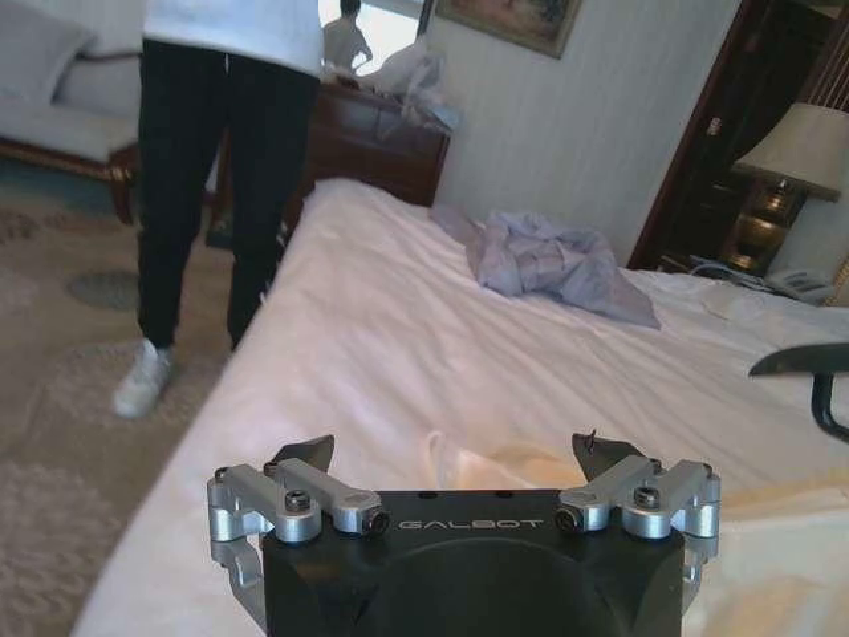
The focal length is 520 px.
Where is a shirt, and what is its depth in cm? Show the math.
Location: (279, 32)
Edge pixels: (149, 37), (321, 37)
Span in the image = 321 - 149 = 172 px
True span: about 33.9 cm
Depth = focal length * true span / span in the image = 520 * 33.9 / 172 = 102.5 cm
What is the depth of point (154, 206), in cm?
118.7
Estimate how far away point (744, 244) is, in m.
2.350
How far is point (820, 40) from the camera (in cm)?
292.6
